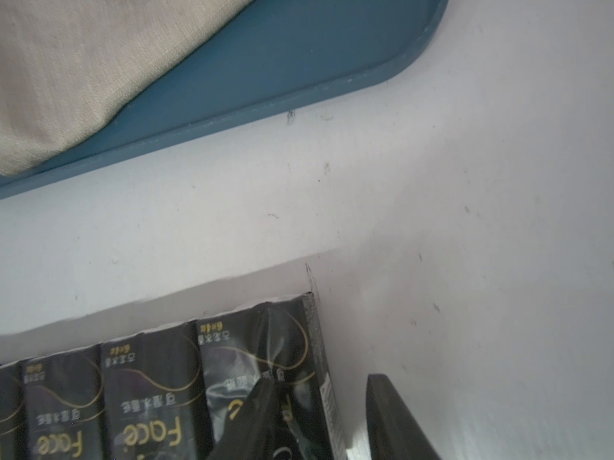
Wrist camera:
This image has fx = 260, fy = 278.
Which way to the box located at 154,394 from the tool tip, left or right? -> left
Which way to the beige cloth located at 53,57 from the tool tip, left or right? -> left
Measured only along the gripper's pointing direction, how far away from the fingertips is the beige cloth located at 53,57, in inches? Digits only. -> 4.1
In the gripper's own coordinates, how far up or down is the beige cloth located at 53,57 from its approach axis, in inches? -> up 4.1
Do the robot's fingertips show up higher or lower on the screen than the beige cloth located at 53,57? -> lower
